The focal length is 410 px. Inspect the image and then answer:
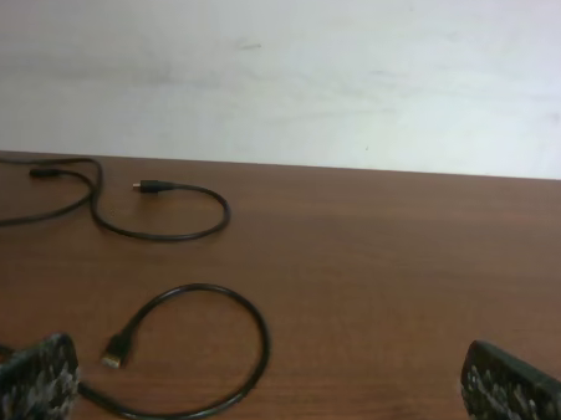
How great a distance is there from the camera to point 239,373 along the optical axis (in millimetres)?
292

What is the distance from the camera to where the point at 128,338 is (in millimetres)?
308

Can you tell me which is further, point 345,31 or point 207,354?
point 345,31

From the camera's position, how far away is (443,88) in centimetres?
56.9

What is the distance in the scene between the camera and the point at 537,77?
56.0cm

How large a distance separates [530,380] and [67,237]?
44.7 centimetres

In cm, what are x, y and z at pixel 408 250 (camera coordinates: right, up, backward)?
(13.9, -4.4, -43.8)

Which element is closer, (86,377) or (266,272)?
(86,377)

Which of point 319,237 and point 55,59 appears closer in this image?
point 319,237

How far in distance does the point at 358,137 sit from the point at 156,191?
0.993 feet

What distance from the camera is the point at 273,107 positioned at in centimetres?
58.5

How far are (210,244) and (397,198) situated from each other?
0.27m

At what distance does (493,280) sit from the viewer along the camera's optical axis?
400 millimetres

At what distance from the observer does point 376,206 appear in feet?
1.71

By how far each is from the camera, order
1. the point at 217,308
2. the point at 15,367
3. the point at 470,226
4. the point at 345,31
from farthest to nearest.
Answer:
the point at 345,31, the point at 470,226, the point at 217,308, the point at 15,367

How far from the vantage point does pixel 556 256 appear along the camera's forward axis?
17.43 inches

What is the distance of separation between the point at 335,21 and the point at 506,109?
0.28 meters

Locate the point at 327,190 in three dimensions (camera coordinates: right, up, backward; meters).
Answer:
(0.065, 0.026, -0.556)

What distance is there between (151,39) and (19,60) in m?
0.19

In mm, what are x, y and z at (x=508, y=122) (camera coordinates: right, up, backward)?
(334, 129, -592)

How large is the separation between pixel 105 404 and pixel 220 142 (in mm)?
421

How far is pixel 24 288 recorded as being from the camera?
1.167ft

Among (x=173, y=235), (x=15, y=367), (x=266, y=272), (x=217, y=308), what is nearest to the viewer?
(x=15, y=367)
